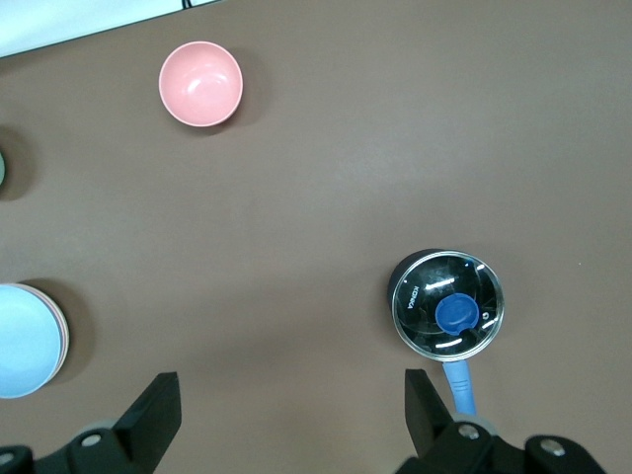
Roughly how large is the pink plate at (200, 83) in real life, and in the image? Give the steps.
True size ~ 13.2 cm
Edges: (200, 41), (200, 125)
Size in the image = 125 - 41 = 84 px
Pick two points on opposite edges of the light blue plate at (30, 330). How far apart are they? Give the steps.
True size ~ 17.2 cm
Edges: (31, 293), (31, 392)
Size in the image = 392 - 293 = 99 px
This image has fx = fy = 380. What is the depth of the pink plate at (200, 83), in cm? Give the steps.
Distance = focal length * true size / size in the image = 380 * 13.2 / 84 = 59.7 cm
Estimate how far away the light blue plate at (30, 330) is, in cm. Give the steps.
Distance = focal length * true size / size in the image = 380 * 17.2 / 99 = 66.0 cm
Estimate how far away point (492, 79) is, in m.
0.633
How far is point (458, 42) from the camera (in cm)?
63.1
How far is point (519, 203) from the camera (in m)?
0.646
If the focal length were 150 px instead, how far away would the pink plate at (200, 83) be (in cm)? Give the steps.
Distance = focal length * true size / size in the image = 150 * 13.2 / 84 = 23.6 cm
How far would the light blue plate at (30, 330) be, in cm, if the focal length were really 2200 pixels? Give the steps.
Distance = focal length * true size / size in the image = 2200 * 17.2 / 99 = 382.2 cm
